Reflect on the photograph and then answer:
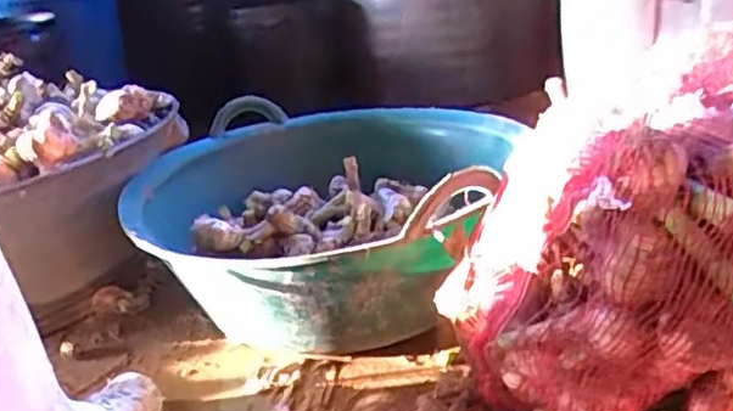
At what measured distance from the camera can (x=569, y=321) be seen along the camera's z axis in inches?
22.35

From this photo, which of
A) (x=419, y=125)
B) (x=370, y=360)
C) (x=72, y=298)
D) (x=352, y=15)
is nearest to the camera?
(x=370, y=360)

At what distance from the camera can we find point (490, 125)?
1.046 meters

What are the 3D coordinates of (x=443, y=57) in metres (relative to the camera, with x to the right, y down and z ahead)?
(0.189, -0.365, 1.782)

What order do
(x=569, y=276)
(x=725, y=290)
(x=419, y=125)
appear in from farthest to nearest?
(x=419, y=125) > (x=569, y=276) > (x=725, y=290)

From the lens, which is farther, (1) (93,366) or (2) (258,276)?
(1) (93,366)

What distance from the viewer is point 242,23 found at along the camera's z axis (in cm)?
170.7

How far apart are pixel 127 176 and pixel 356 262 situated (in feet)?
1.248

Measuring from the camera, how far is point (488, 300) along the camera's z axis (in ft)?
2.152

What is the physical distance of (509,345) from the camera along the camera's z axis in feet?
2.055

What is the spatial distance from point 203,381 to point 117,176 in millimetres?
298

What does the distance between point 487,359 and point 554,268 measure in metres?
0.139

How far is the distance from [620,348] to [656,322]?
3.6 centimetres

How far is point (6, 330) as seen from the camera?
0.533 meters

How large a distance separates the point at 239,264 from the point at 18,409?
0.797 ft

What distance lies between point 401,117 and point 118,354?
567mm

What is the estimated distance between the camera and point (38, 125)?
871 mm

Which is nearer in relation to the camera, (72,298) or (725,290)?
(725,290)

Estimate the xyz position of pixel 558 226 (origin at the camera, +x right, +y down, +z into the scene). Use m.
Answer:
(0.147, 0.016, 0.559)

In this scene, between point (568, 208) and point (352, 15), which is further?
point (352, 15)

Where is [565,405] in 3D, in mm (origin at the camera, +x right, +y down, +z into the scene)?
(168, 170, 616)

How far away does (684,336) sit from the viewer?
0.516 meters

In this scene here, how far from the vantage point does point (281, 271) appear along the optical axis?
70.2cm
